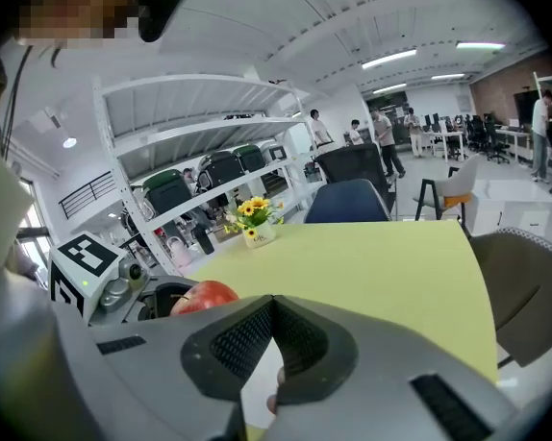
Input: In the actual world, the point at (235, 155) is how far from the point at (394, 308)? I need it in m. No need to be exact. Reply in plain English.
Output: About 1.20 m apart.
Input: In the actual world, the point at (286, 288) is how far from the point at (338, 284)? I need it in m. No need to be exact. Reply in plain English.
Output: About 0.12 m apart.
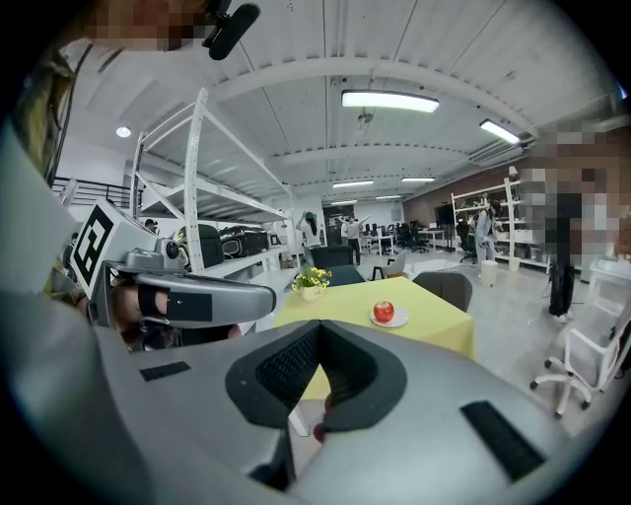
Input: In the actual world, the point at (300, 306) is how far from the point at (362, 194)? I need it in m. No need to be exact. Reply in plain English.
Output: About 5.43 m apart.
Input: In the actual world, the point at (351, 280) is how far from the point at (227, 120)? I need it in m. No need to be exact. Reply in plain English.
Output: About 2.68 m apart.
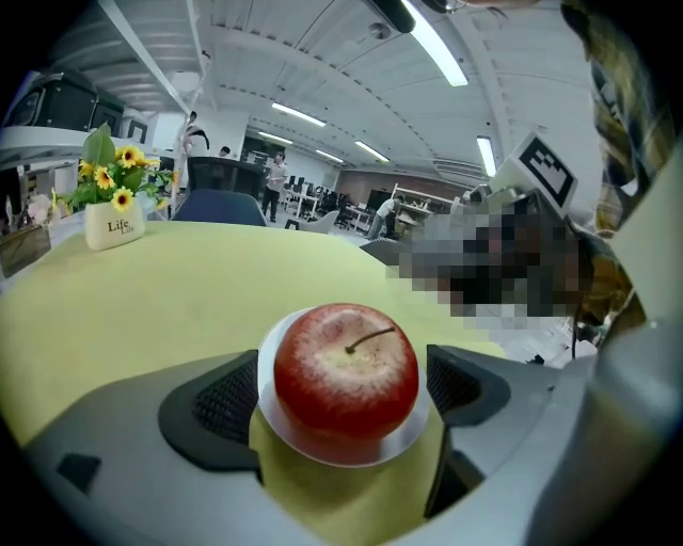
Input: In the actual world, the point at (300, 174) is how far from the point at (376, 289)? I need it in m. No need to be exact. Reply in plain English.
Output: About 5.94 m apart.
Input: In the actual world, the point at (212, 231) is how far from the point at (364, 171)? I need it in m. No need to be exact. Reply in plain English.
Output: About 5.84 m apart.
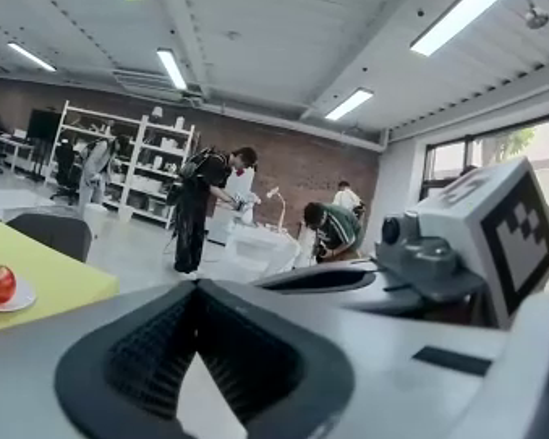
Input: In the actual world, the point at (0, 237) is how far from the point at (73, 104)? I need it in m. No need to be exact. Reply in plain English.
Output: About 4.93 m apart.
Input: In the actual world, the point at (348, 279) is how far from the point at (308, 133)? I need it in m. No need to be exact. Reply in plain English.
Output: About 5.10 m apart.
